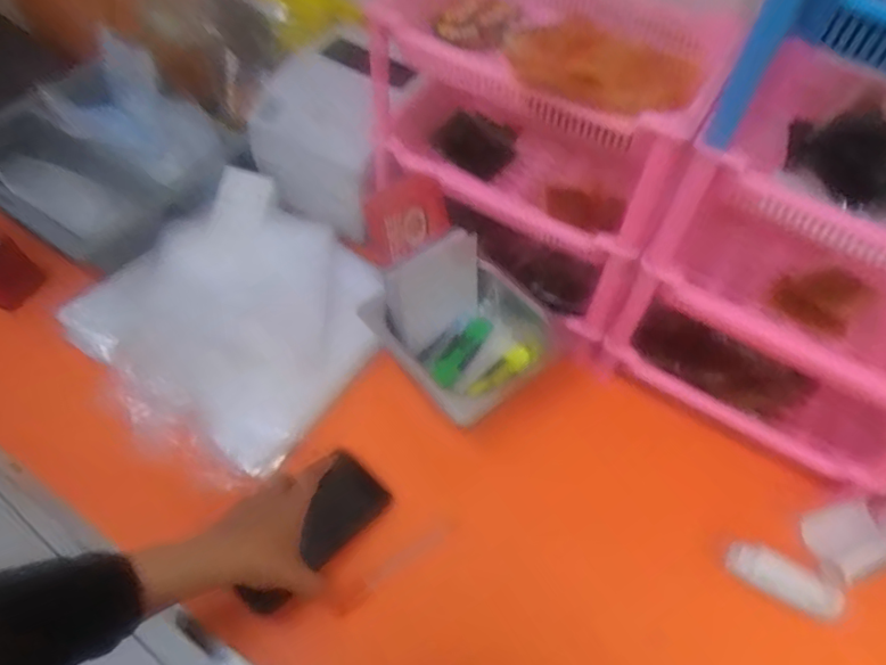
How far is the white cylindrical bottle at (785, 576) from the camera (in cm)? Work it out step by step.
Edge pixels: (727, 549), (843, 611)
Actual size ≈ 12.3 cm
Size in the image = √((843 − 727)² + (611 − 549)²) = 132 px
Focal length ≈ 640 px
Depth = focal length × actual size / size in the image = 640 × 12.3 / 132 = 59.6 cm
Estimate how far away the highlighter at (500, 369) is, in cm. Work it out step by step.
Edge pixels: (472, 396), (528, 346)
Actual size ≈ 8.1 cm
Size in the image = √((528 − 472)² + (396 − 346)²) = 75 px
Depth = focal length × actual size / size in the image = 640 × 8.1 / 75 = 69.1 cm
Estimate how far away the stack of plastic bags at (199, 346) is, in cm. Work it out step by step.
Edge pixels: (321, 224), (141, 433)
Actual size ≈ 30.4 cm
Size in the image = √((321 − 141)² + (433 − 224)²) = 276 px
Depth = focal length × actual size / size in the image = 640 × 30.4 / 276 = 70.5 cm
